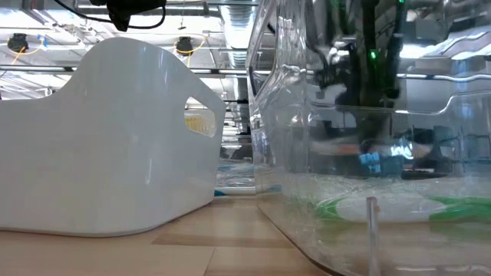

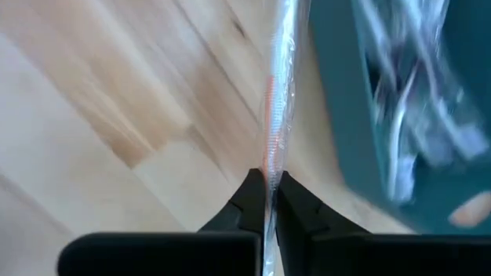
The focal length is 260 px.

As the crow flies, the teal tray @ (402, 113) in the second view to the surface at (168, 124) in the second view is 16 centimetres.
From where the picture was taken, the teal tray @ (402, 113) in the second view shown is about 18 centimetres away.
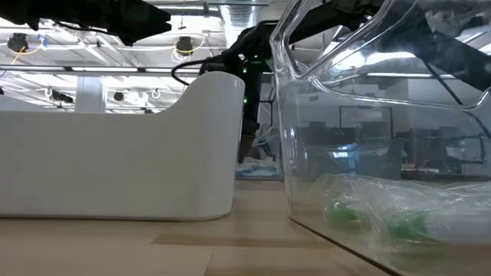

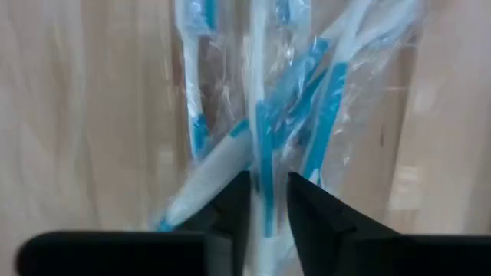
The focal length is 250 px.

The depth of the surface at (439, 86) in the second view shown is 18 centimetres.
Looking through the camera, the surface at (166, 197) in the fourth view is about 13 centimetres away.
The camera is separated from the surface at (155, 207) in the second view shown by 15 centimetres.
